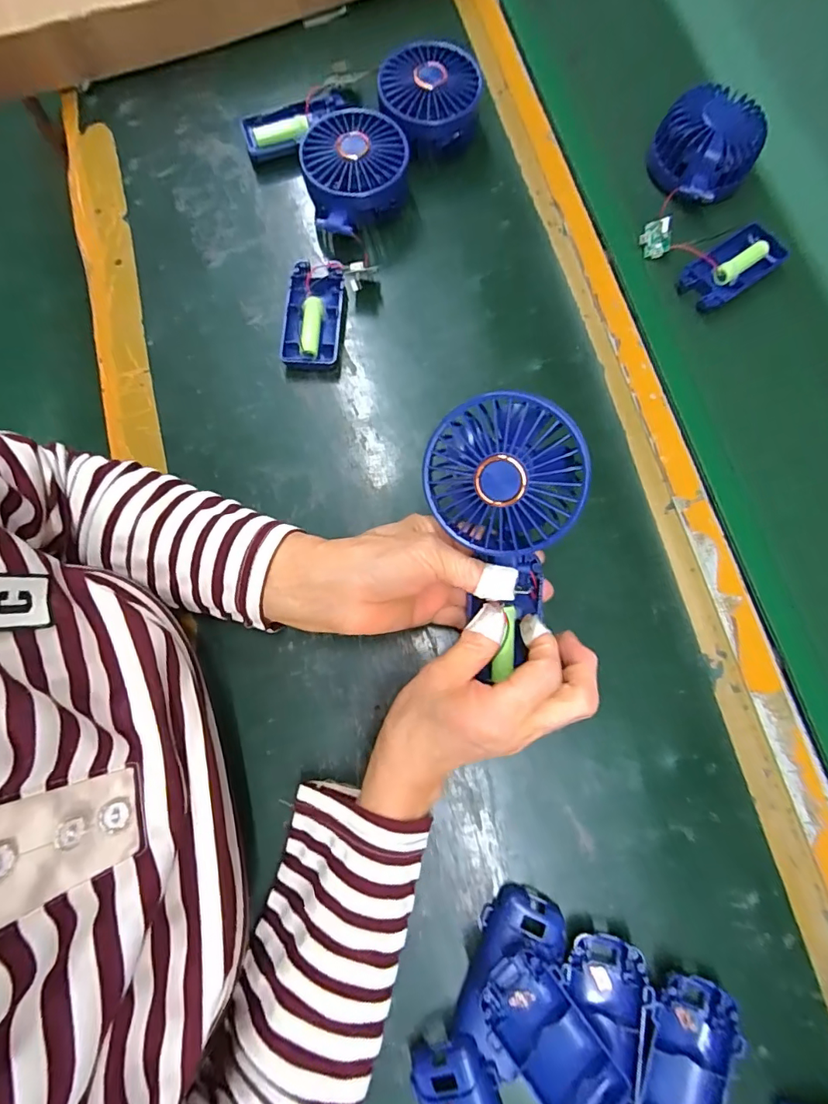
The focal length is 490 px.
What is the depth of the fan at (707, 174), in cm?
40.8
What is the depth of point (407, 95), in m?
0.395
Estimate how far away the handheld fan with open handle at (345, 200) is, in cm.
39.4
